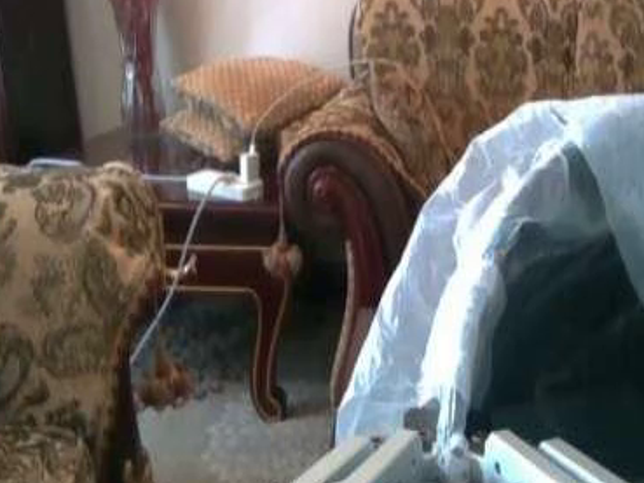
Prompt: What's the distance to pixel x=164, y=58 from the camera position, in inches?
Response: It's roughly 90.2 in from the lens.

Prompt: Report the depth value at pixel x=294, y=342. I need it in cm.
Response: About 159.9 cm from the camera.

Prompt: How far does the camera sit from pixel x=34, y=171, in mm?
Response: Roughly 1022 mm.

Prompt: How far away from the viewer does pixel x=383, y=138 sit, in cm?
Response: It's roughly 140.4 cm from the lens.

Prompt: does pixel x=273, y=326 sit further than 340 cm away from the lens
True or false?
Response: false

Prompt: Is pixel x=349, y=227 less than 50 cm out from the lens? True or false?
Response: false

